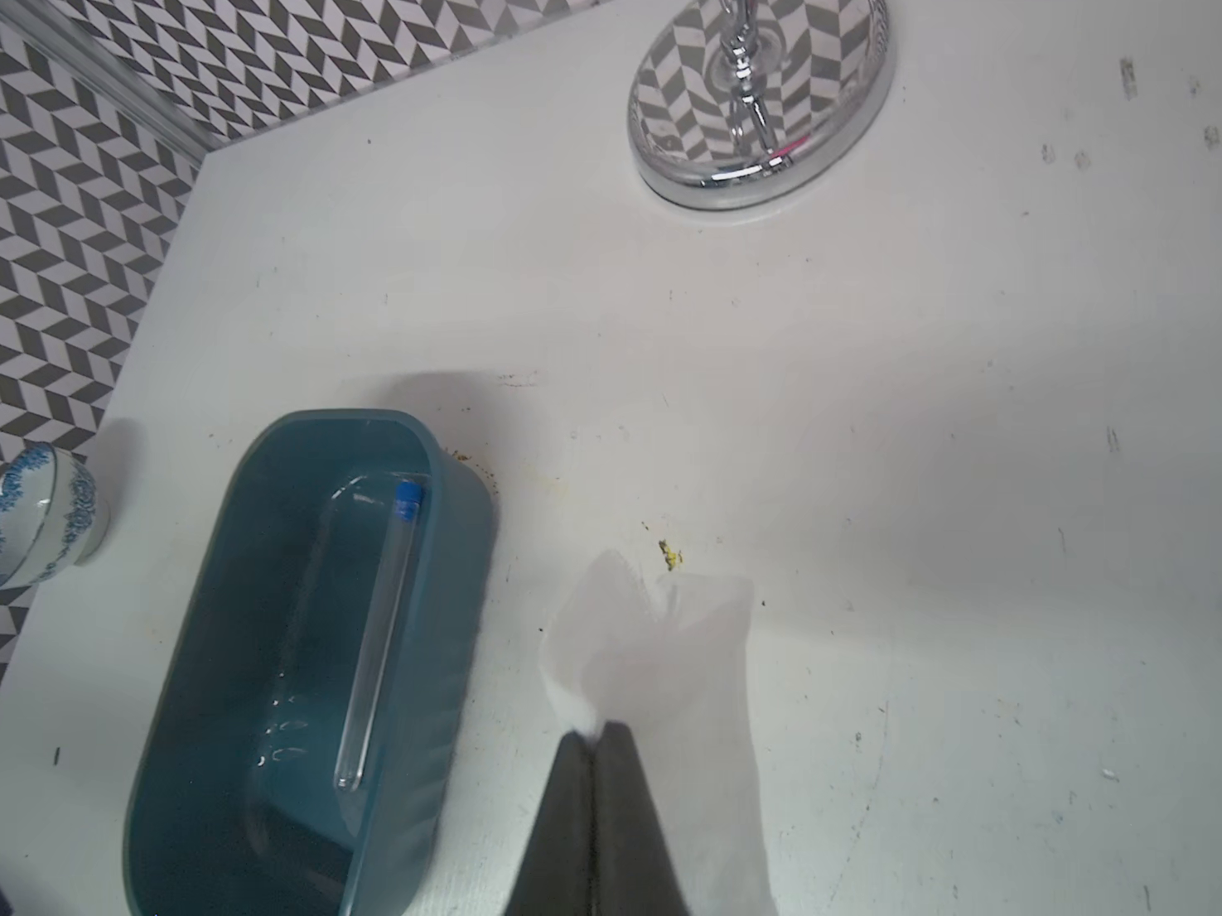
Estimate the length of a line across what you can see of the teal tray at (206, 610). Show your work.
Real span ≈ 16.1 cm
Opposite edges: (177, 644), (463, 707)
Apparent span = √((463 - 177)² + (707 - 644)²) = 293 px
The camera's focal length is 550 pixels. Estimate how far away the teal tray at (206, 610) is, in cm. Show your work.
Distance = focal length · real span / apparent span = 550 · 16.1 / 293 = 30.2 cm
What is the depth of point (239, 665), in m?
0.321
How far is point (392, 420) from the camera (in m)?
0.286
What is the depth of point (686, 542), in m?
0.262
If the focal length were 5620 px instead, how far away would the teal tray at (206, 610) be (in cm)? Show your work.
Distance = focal length · real span / apparent span = 5620 · 16.1 / 293 = 308.8 cm
